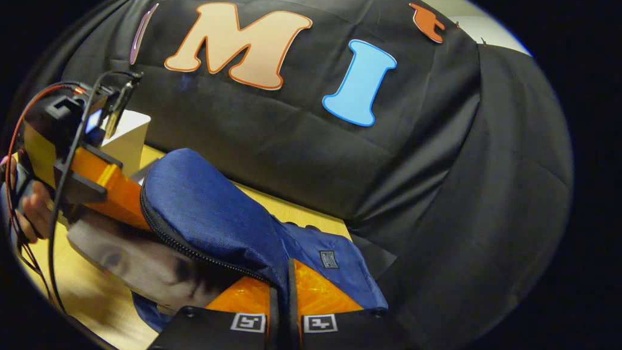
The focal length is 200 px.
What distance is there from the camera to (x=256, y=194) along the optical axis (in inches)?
22.64

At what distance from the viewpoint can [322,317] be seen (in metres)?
0.063

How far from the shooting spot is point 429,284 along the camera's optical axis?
502 millimetres

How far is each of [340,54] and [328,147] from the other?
31.6 centimetres

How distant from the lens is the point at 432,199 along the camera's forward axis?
64.5 centimetres

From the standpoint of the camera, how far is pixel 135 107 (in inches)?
16.68

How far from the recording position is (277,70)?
449 millimetres

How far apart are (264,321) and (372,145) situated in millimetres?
558

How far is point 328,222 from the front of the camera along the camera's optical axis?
23.84 inches

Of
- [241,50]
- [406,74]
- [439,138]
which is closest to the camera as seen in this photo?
[241,50]

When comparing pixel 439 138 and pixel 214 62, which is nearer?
pixel 214 62

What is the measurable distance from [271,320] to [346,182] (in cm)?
54.5

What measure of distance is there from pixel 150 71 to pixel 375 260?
1142 mm

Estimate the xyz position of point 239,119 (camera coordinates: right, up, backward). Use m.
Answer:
(-0.198, 0.179, -0.500)

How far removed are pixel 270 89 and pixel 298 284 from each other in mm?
515

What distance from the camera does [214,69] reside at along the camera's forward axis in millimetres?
423

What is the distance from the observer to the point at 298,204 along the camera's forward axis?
62.1 cm

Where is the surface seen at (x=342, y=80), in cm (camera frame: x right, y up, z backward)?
(9.5, 29.6, -47.6)

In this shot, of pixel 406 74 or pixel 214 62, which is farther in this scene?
pixel 406 74

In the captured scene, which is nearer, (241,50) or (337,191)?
(241,50)

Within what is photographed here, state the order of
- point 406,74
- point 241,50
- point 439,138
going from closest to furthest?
1. point 241,50
2. point 406,74
3. point 439,138

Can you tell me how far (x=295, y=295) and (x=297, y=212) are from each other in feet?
1.651

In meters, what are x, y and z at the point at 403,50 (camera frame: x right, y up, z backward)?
(0.323, 0.461, -0.454)
